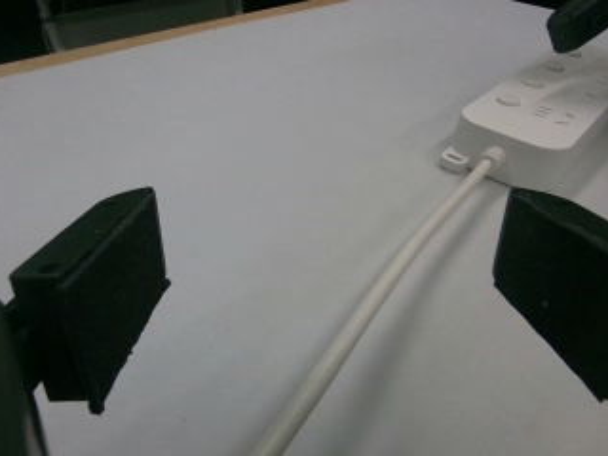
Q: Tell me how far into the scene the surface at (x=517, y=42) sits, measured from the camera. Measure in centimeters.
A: 48.8 centimeters
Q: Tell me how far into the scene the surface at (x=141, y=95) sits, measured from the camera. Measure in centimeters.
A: 35.0 centimeters
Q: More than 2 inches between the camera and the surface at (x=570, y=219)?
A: Yes
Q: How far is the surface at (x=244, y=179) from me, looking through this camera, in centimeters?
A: 25.8 centimeters
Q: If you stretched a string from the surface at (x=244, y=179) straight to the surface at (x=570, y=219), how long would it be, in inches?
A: 7.9 inches
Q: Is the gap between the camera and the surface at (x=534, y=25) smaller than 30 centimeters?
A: No
